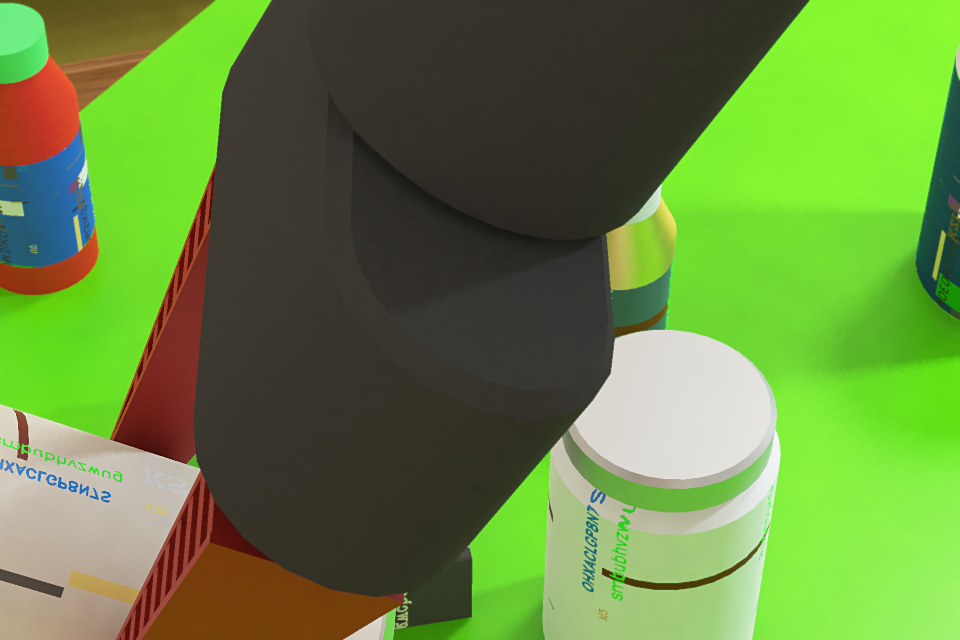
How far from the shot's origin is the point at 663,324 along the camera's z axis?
34.12 inches

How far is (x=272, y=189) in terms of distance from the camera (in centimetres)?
41.8

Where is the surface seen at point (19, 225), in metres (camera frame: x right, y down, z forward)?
(-0.174, -0.036, 0.885)

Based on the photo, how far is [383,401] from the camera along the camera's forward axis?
376mm

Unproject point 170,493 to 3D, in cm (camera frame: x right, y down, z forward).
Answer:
(-6.7, 3.8, 51.1)

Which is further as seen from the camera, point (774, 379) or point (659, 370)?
point (774, 379)

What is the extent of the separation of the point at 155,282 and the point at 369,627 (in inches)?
16.63

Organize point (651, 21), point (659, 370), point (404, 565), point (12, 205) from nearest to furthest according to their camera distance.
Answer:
point (651, 21), point (404, 565), point (659, 370), point (12, 205)

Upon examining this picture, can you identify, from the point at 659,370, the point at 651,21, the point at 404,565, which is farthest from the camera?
the point at 659,370

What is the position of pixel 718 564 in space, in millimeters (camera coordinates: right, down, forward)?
(74, 75, 723)

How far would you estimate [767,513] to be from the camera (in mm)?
730

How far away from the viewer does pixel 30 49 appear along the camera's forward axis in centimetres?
84.1

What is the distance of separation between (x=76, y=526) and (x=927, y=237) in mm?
488

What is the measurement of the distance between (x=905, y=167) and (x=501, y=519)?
25.3 cm

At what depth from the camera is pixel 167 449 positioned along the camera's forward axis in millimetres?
545

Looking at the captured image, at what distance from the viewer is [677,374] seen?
0.725 metres

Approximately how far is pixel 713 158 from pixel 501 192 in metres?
0.592

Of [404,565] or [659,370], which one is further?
[659,370]

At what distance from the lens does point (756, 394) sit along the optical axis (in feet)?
2.361

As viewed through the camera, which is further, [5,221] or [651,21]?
[5,221]

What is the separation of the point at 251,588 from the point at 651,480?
0.286 meters

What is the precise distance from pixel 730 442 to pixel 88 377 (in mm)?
284

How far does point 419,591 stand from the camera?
31.03 inches
